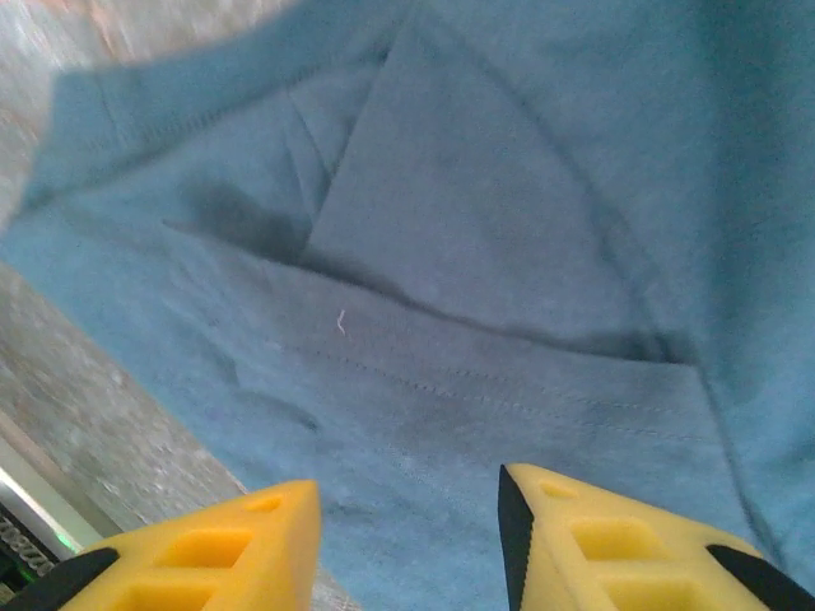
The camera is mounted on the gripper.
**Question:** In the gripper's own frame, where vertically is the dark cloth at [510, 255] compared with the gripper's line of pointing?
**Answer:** Up 2.4 centimetres

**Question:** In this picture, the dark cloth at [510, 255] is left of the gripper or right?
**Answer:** Right

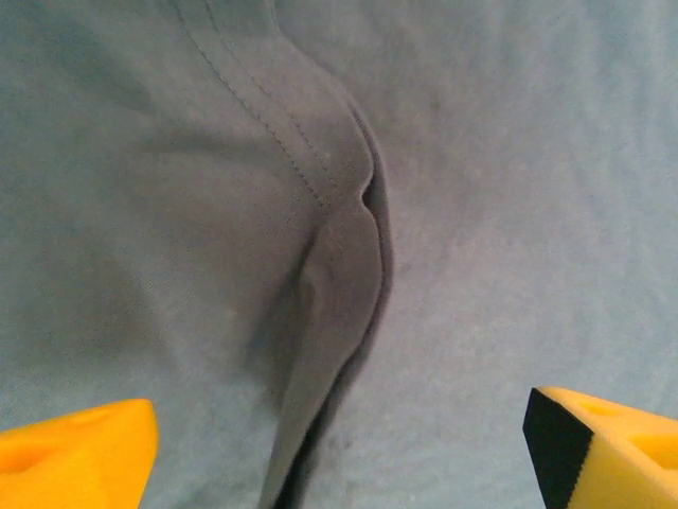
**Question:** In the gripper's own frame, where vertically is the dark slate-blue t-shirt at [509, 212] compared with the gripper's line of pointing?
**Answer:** Up 2.1 centimetres

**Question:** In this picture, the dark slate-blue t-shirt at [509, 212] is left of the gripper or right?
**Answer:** Right

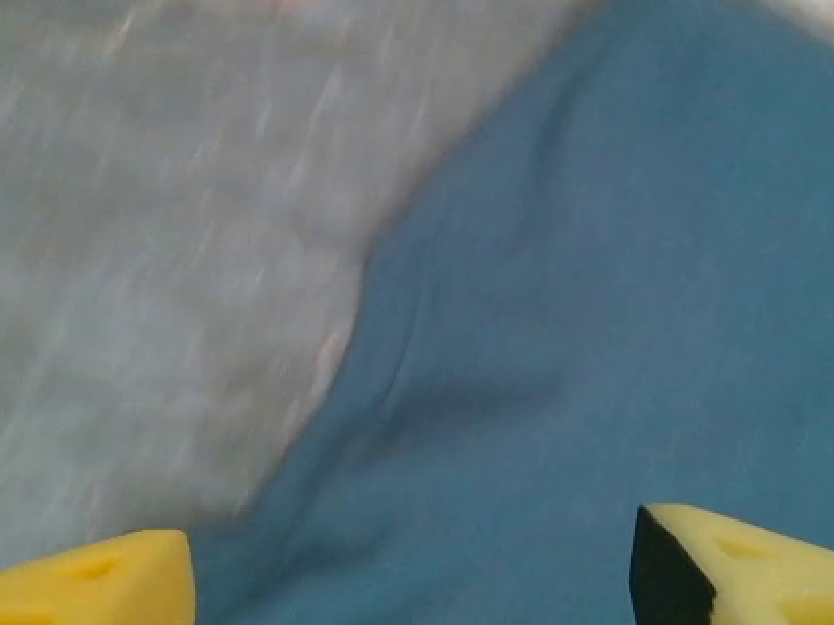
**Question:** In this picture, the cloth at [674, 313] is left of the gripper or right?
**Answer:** Right

